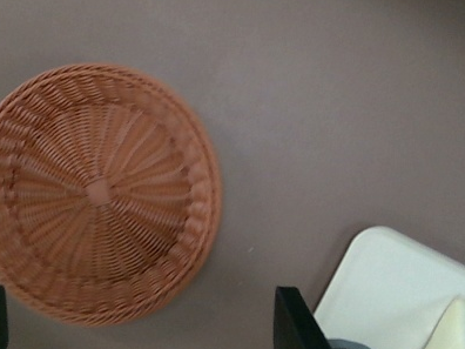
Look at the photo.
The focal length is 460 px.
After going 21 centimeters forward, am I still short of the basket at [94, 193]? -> Yes
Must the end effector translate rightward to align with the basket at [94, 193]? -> No
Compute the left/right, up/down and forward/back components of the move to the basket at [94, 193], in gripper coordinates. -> Left: 8.7 centimeters, down: 6.9 centimeters, forward: 38.1 centimeters
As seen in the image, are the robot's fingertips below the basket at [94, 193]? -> Yes
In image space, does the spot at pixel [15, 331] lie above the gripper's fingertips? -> No
